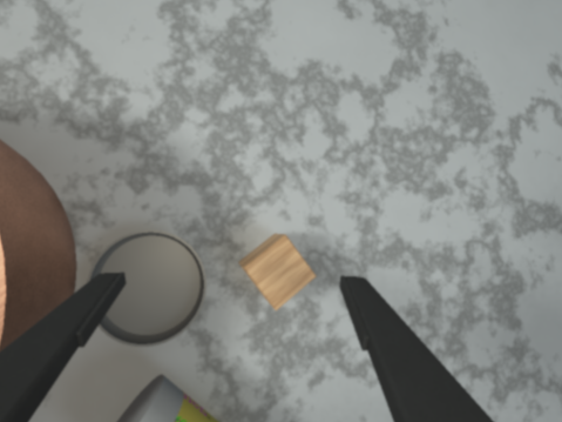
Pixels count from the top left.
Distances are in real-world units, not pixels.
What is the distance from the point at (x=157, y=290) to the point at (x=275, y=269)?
77 millimetres

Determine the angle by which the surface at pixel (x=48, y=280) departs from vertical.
3 degrees

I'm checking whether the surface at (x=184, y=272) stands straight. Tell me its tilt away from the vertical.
90 degrees

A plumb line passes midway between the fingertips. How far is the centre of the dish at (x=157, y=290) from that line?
46 millimetres

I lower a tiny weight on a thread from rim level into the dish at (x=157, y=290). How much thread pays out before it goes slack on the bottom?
9 millimetres

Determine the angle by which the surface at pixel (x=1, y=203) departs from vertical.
0 degrees

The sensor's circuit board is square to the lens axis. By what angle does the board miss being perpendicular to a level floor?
76 degrees

